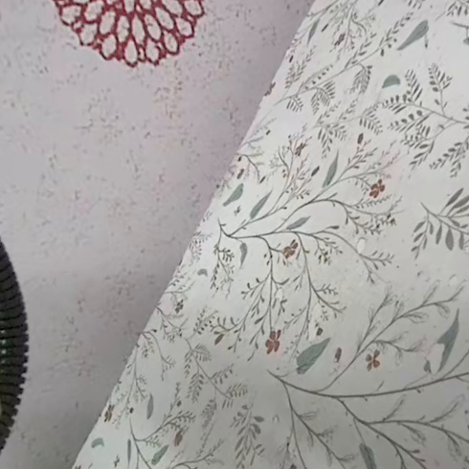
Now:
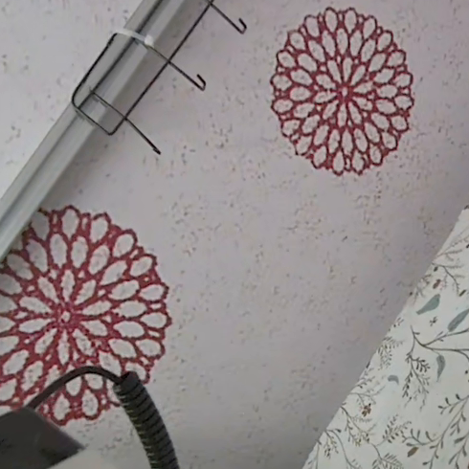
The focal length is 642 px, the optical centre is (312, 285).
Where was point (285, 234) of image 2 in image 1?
[80, 134]
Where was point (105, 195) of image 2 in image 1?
out of view
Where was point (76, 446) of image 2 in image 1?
moved
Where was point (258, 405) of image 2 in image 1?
[73, 316]
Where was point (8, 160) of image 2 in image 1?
out of view
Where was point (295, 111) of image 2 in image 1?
out of view
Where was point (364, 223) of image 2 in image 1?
[166, 117]
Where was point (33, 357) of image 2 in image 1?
out of view
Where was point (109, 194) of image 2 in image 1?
out of view
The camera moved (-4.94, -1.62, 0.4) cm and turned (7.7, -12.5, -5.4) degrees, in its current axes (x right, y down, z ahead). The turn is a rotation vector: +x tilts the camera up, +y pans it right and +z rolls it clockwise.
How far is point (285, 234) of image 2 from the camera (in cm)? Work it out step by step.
Same point in image 1: (80, 134)
Lens distortion: small, but non-square pixels can throw off triangulation
Depth by eye ≈ 71.5 cm
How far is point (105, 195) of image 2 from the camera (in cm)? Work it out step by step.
Same point in image 1: out of view, so can't triangulate
Depth by eye ≈ 65.1 cm
